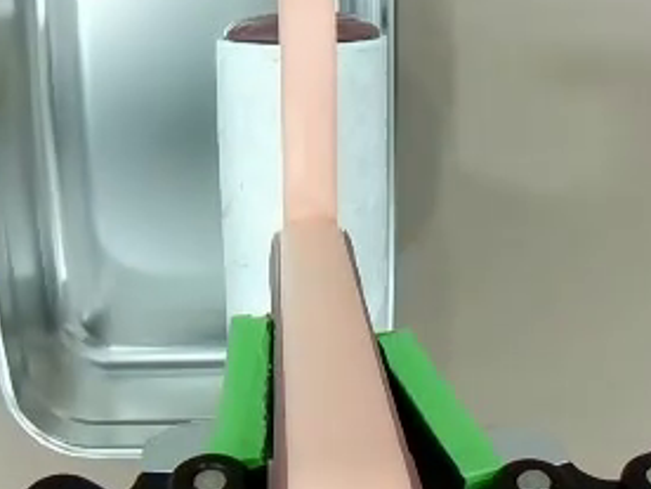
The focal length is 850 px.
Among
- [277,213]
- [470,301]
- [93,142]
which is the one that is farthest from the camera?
[470,301]

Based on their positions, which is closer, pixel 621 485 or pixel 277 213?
pixel 621 485

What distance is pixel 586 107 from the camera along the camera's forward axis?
1.023 feet

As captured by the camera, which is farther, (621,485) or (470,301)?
(470,301)

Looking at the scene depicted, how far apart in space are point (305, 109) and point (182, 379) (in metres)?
0.16

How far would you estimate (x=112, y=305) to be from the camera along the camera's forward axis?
0.32m

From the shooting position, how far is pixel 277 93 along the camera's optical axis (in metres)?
0.19

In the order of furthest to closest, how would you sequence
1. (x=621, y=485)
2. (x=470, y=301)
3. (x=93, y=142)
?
(x=470, y=301) > (x=93, y=142) > (x=621, y=485)

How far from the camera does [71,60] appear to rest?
28.7 cm

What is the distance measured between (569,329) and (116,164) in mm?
191

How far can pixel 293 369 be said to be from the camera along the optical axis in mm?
131

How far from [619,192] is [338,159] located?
0.554 ft

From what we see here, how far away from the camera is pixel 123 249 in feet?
1.02

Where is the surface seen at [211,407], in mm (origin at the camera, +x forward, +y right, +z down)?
(302, -41, 59)

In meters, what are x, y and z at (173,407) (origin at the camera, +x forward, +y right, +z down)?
(0.298, -0.054, 0.058)

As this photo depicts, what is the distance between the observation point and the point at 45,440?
0.27 metres

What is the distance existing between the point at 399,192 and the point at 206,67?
84 millimetres

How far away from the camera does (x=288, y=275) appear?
6.29 inches

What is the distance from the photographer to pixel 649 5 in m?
0.30

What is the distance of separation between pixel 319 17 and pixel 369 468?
0.10 m

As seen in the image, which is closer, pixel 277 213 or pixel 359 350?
pixel 359 350

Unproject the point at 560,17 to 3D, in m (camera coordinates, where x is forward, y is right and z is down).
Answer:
(0.300, 0.087, -0.083)

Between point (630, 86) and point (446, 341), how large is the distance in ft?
0.41
